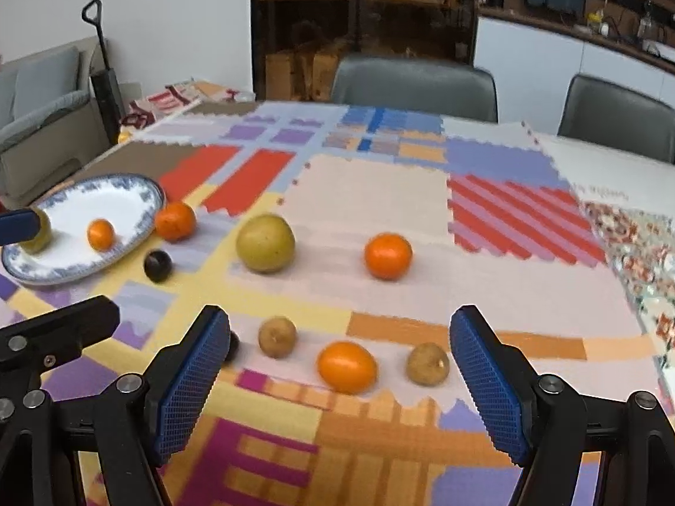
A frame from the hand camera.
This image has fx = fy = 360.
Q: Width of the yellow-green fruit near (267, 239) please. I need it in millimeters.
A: 48 millimeters
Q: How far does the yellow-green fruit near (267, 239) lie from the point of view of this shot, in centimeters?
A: 28.1 centimeters
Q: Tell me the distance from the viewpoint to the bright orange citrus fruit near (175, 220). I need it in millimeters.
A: 316 millimeters
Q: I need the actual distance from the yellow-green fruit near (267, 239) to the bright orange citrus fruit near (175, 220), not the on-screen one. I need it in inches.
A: 4.1 inches
